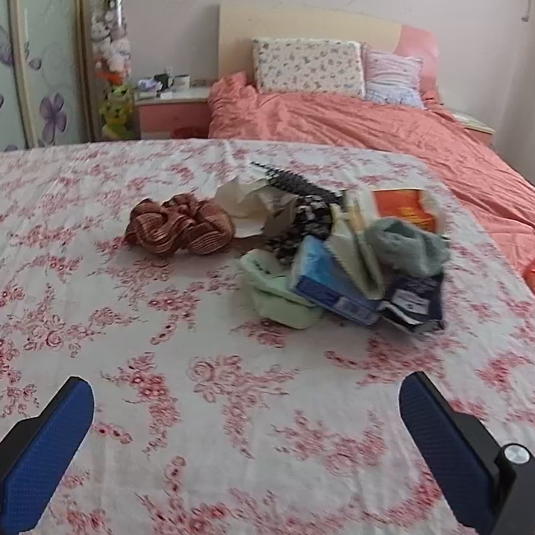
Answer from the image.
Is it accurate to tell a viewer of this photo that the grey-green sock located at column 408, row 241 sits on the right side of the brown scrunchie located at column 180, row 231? yes
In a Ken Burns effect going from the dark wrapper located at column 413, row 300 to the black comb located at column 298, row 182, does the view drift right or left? left
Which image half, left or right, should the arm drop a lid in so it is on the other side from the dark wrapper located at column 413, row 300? left
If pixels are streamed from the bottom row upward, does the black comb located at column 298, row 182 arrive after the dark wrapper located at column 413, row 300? yes
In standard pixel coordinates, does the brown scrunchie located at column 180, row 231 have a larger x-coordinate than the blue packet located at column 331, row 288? no
